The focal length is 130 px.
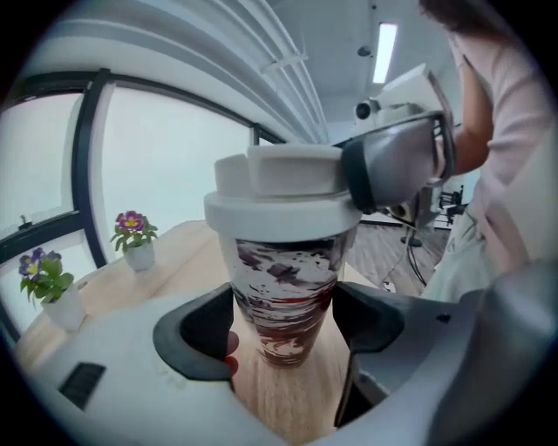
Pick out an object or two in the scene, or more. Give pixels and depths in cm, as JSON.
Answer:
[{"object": "white lid", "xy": [282, 196], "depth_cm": 5.5}]

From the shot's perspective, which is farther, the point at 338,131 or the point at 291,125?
the point at 338,131

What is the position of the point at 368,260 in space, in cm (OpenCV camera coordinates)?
(108.7, 50.1, 143.9)

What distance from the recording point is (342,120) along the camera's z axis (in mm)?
2476

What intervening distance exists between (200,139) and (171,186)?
0.514m

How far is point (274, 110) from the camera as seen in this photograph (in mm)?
1395

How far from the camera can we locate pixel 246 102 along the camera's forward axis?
1026 millimetres

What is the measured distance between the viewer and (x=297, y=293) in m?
0.069

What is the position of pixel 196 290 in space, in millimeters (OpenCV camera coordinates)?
(-165, 136, 212)

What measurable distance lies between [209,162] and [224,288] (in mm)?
1383

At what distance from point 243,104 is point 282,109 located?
707 millimetres

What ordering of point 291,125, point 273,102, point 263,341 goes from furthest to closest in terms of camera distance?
point 291,125 → point 273,102 → point 263,341

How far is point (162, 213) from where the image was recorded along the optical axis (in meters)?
0.817

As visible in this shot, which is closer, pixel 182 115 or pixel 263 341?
pixel 263 341

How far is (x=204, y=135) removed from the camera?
1.016m

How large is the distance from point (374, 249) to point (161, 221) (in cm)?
251.2

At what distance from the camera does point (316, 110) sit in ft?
4.903

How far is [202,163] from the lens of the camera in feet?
3.507
